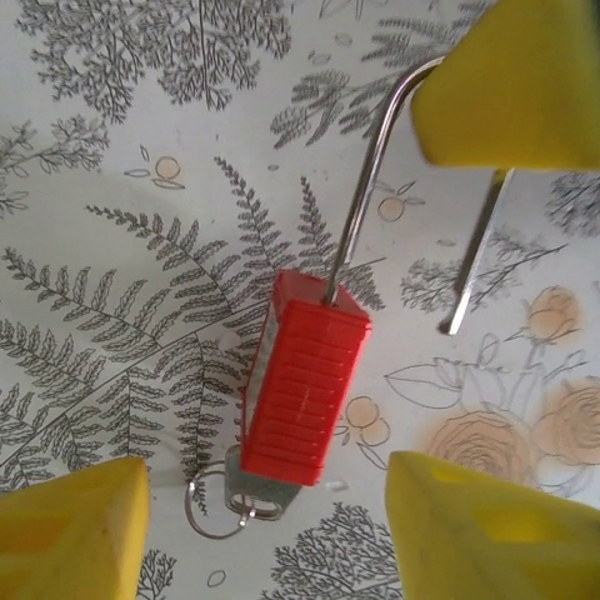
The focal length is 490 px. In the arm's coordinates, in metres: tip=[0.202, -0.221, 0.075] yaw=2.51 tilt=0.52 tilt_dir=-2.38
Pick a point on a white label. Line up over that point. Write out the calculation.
White label: at (268, 355)
Going straight down, the gripper lands at: (259, 452)
Gap right in the image ~ 0.002 m
Gap up in the image ~ 0.023 m
Image right, in the arm's axes = (cos(yaw), sin(yaw)) = (cos(2.51), sin(2.51)) = (-0.807, 0.590)
Image up, in the arm's axes = (-sin(yaw), cos(yaw)) = (-0.590, -0.807)
Move = gap right * image right + gap up * image up = 0.002 * (-0.807, 0.590) + 0.023 * (-0.590, -0.807) = (-0.015, -0.017) m
Target = tip + move = (0.202, -0.221) + (-0.015, -0.017) = (0.187, -0.238) m
Length of the move = sqrt((-0.015)**2 + (-0.017)**2) = 0.023 m
Lined up before the move (within 0.02 m)? 0.023 >= 0.02, so no
